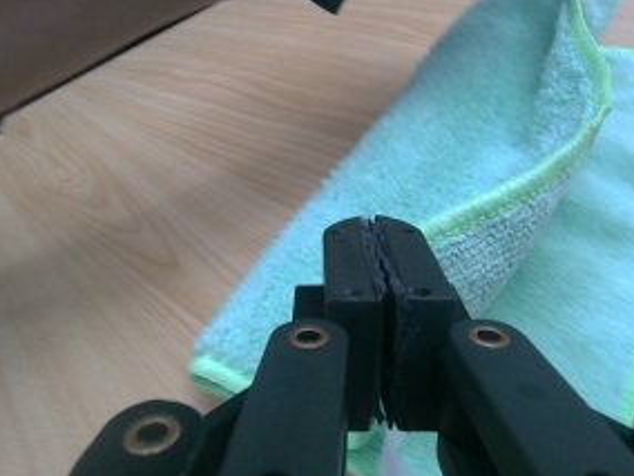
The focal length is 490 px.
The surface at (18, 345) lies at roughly 8 in from the camera.
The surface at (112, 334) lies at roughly 8 in from the camera.
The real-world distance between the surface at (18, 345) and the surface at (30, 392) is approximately 1 in.
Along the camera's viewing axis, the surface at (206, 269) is 8 in out.
